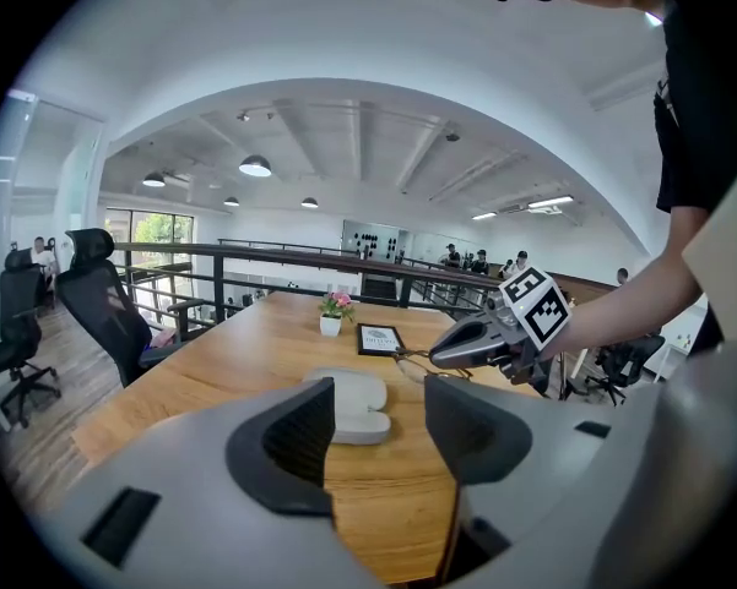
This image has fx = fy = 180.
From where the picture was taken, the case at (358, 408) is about 30.4 cm away.
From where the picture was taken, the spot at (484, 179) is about 375.9 cm away.
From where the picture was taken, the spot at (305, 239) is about 560.0 cm away.
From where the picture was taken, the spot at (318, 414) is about 9.3 cm away.
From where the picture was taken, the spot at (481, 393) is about 7.6 cm away.
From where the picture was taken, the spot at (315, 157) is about 428.6 cm away.
